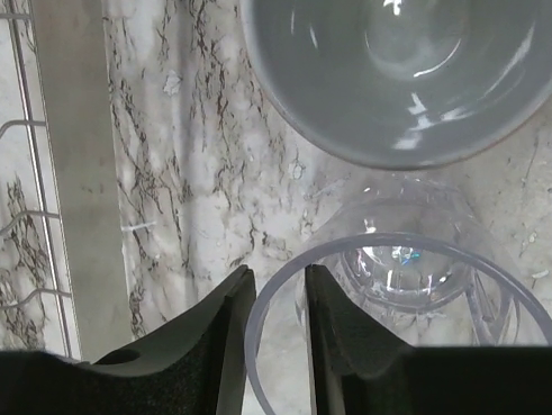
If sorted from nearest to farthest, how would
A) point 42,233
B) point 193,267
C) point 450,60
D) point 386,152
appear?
point 386,152
point 450,60
point 193,267
point 42,233

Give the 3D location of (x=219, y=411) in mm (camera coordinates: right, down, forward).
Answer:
(-11, 42, 90)

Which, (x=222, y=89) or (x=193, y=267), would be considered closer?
(x=222, y=89)

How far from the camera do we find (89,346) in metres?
0.172

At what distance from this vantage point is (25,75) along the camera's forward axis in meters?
0.229

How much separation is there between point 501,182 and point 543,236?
0.029m

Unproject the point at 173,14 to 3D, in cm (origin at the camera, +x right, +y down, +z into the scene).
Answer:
(-4.4, -8.3, 19.3)

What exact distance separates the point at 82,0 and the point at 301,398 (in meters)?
0.211

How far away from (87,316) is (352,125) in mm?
126

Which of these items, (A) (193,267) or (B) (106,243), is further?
(A) (193,267)

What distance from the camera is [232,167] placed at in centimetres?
20.8

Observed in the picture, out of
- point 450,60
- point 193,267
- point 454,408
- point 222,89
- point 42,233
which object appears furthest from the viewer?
point 42,233

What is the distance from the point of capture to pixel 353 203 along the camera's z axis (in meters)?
0.196

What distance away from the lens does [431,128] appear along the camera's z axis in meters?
0.098

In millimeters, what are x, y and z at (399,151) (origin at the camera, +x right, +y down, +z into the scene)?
(28, -12, 97)

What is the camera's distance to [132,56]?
206 mm

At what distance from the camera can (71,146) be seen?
14.7 centimetres

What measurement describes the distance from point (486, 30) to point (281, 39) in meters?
0.088

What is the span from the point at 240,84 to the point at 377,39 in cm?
6.1

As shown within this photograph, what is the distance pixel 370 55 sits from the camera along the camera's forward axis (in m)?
0.171

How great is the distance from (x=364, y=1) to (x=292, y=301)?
141 mm

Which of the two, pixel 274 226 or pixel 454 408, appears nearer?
pixel 454 408

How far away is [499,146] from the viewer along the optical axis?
0.168 meters
